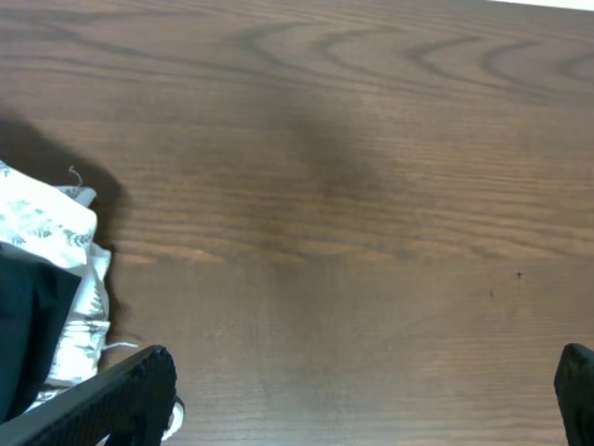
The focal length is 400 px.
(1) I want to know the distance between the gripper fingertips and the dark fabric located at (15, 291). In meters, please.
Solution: 0.264
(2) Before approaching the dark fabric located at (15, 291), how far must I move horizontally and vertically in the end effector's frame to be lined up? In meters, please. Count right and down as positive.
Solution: -0.215, 0.076
